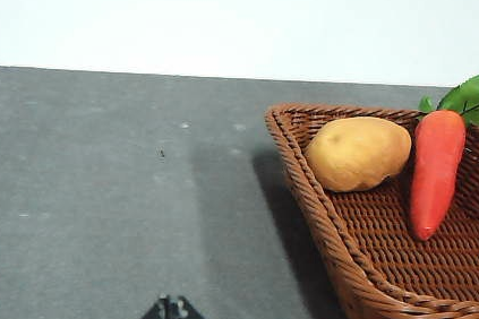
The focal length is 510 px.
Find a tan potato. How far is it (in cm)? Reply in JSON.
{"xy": [357, 152], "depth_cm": 40.7}
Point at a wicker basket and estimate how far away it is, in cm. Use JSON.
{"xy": [437, 304], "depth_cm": 23.8}
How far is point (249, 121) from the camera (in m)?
0.608
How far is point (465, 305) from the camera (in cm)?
23.9
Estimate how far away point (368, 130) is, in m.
0.415
